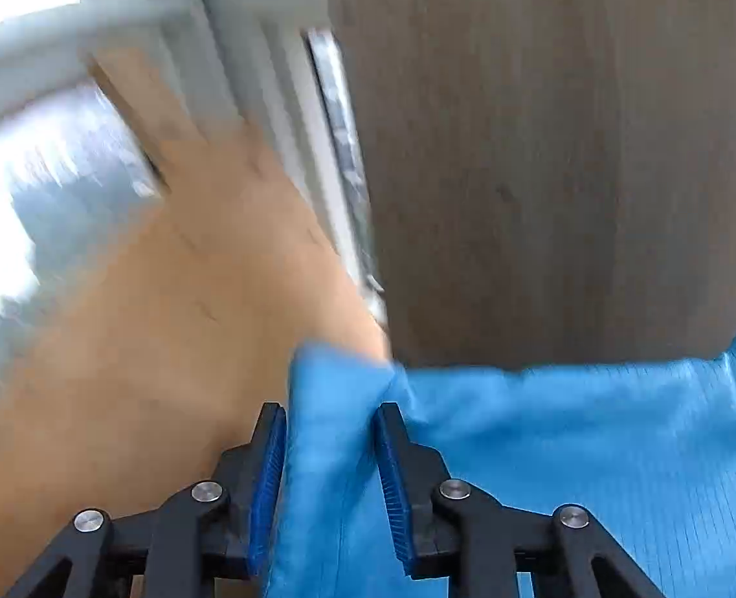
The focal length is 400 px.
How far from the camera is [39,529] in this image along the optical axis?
0.214 ft

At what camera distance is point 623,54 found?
0.130 m

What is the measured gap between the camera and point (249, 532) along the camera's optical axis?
2.59 inches

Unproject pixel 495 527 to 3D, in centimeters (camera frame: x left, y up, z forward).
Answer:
(-2.5, -4.3, 6.4)

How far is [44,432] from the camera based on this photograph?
8.0 centimetres

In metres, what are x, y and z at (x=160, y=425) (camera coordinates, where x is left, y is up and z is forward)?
(0.073, -0.045, 0.122)

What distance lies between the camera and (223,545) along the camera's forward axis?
61mm

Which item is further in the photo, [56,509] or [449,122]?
[449,122]

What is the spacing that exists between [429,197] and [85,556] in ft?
0.644

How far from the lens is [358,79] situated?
0.162m

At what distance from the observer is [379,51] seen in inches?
5.99

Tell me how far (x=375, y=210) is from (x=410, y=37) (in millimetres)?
91

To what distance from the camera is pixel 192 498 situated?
2.69 inches

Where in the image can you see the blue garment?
(626,485)

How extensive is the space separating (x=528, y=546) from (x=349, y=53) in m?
0.189

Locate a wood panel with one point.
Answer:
[561,129]

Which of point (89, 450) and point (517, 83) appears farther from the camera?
point (517, 83)

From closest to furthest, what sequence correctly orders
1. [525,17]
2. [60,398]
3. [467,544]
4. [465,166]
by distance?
[467,544], [60,398], [525,17], [465,166]

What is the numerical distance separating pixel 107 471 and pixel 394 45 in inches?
7.80
